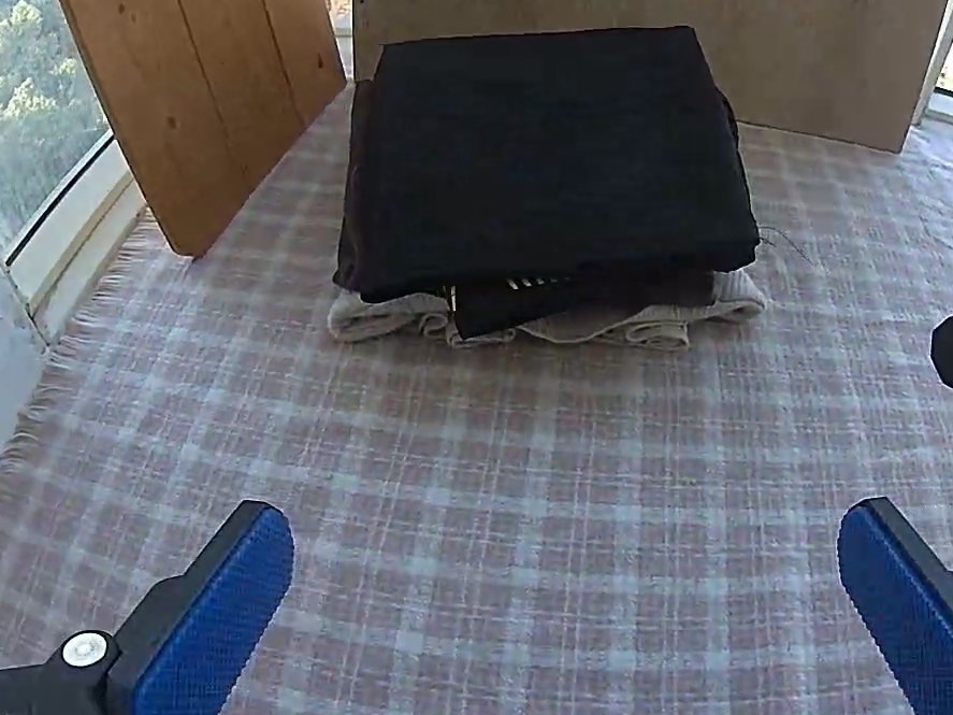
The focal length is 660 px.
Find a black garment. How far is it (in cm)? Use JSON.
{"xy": [543, 155], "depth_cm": 33.6}
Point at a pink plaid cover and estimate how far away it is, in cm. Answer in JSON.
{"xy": [566, 645], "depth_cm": 24.4}
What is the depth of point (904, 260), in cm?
42.5
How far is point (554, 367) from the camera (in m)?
0.34
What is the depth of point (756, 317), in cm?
37.5
